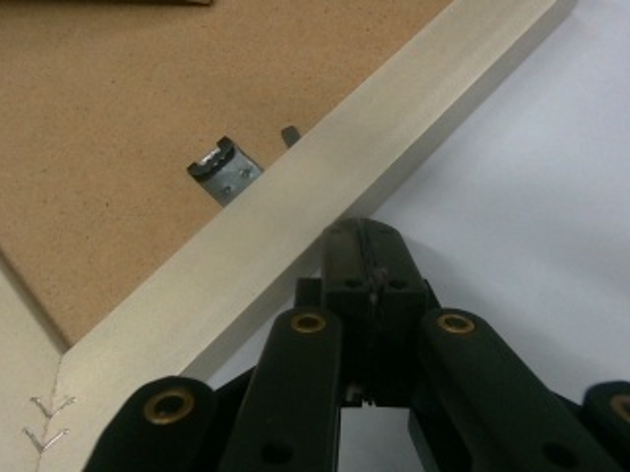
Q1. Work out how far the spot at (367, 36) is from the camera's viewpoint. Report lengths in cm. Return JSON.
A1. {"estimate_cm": 15}

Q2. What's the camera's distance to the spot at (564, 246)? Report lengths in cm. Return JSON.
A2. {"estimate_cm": 11}

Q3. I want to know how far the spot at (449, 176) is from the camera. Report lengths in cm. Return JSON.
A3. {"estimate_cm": 11}

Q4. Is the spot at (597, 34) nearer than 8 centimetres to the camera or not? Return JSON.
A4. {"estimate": false}

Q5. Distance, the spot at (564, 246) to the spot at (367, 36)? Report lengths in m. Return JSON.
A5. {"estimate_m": 0.09}

